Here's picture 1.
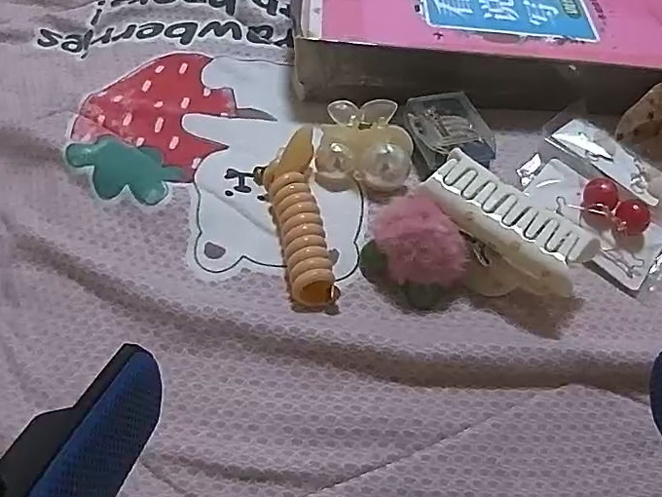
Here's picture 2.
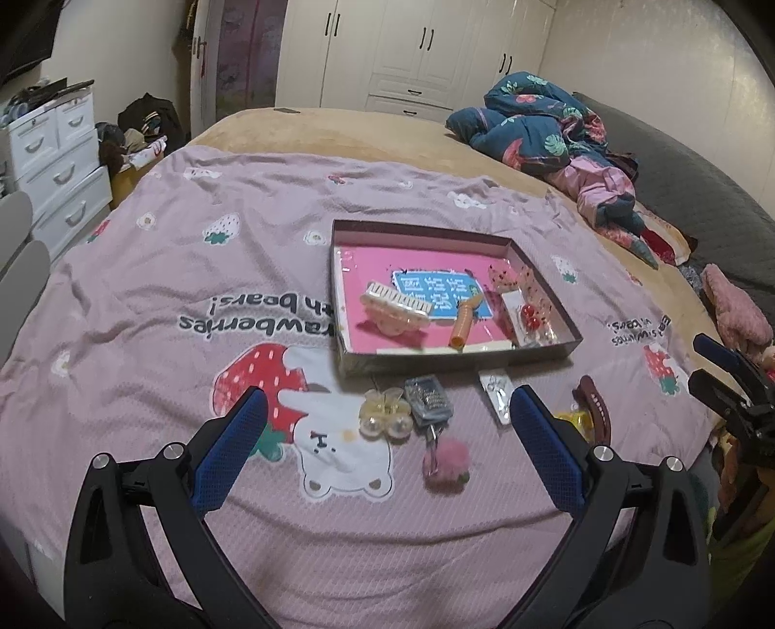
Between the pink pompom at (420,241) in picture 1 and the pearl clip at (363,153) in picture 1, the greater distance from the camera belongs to the pearl clip.
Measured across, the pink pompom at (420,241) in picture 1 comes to 3.1 centimetres.
